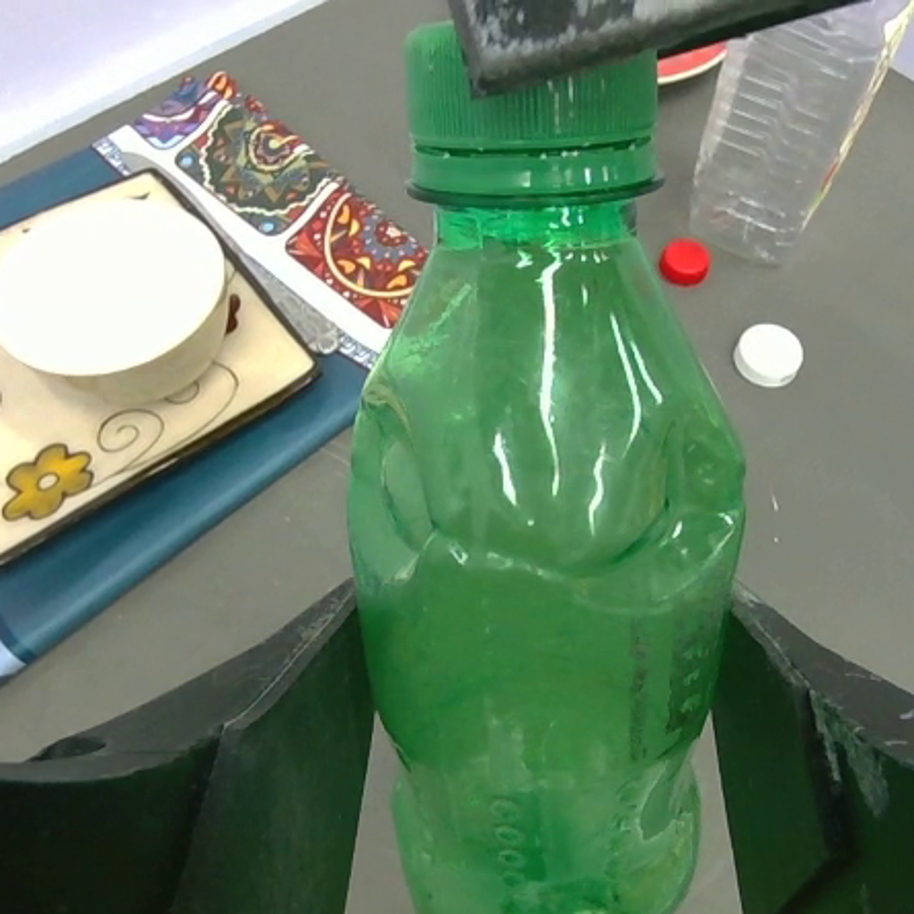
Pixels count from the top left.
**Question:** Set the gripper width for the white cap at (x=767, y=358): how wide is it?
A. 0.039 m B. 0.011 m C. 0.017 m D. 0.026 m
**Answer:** A

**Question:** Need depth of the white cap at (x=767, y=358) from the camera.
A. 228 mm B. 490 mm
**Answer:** B

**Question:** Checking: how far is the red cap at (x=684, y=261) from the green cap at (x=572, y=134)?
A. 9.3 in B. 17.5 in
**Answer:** B

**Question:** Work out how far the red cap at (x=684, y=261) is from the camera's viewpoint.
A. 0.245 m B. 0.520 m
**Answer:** B

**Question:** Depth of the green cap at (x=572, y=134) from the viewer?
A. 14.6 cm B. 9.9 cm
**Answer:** B

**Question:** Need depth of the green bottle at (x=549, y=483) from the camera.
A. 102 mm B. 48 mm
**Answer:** A

